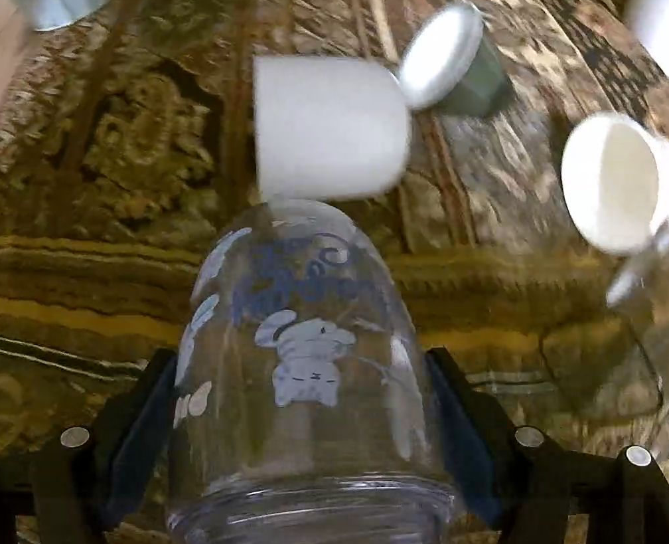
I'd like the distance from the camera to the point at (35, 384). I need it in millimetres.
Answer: The depth is 157 mm.
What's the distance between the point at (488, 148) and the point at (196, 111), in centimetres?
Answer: 17.4 cm
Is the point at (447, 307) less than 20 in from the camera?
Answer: yes
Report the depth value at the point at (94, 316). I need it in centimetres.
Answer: I'd say 17.2 cm.
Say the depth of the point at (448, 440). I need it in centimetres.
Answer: 9.3 cm, roughly.
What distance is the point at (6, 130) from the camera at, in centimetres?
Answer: That's 20.6 cm.
